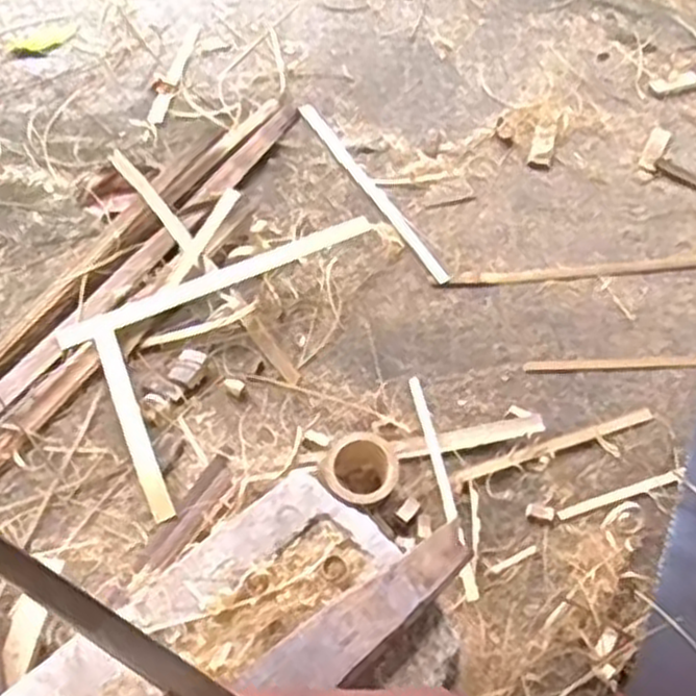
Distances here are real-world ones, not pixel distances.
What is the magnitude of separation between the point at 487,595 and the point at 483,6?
0.894 metres

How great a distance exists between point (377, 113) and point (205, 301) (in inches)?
15.69

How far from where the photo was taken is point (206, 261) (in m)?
0.868

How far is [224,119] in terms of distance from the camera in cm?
103.3

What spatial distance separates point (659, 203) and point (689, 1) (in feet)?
1.757

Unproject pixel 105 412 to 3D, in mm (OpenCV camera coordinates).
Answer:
(-231, 61, 779)

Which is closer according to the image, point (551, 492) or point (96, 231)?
point (551, 492)

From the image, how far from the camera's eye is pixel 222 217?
2.897ft

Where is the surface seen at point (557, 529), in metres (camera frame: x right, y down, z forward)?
(0.188, 0.163, 0.731)

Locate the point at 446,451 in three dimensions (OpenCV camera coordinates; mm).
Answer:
(93, 98, 772)

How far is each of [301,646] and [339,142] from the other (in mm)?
672

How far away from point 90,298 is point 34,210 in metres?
0.166

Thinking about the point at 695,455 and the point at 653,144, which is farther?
the point at 653,144

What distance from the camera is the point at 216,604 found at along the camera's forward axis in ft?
1.926

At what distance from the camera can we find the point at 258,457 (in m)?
0.752

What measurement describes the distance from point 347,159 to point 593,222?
0.307 meters

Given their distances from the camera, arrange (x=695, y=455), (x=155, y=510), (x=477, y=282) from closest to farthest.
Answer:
(x=155, y=510) < (x=695, y=455) < (x=477, y=282)

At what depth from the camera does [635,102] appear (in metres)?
1.112

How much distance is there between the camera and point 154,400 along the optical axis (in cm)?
79.1

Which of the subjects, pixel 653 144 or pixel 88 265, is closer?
pixel 88 265

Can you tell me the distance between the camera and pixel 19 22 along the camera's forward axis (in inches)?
45.21

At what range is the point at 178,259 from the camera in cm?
87.2

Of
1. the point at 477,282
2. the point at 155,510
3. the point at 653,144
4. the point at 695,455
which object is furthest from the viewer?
the point at 653,144
